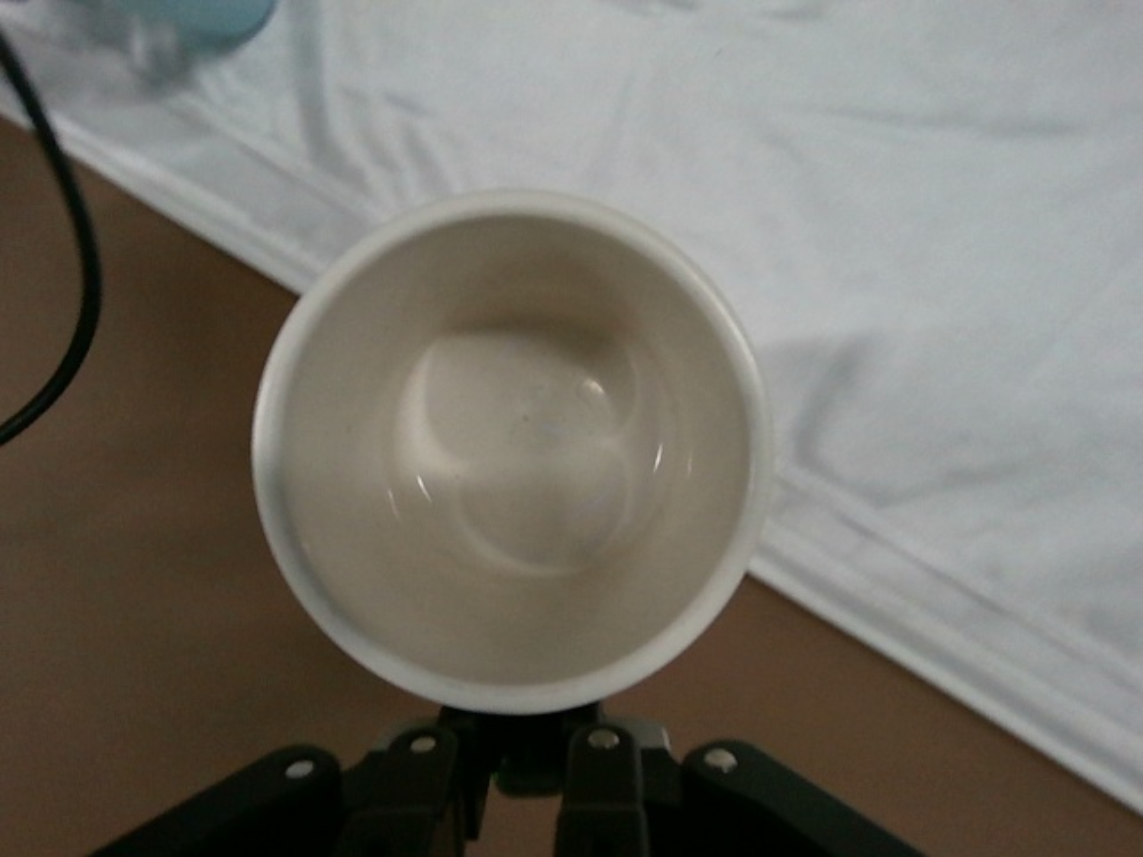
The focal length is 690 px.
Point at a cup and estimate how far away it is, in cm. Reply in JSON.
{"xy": [513, 438], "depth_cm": 16.9}
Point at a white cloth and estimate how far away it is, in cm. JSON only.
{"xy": [902, 183], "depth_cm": 30.2}
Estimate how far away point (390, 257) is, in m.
0.125
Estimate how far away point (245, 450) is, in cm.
33.2
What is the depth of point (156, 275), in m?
0.339
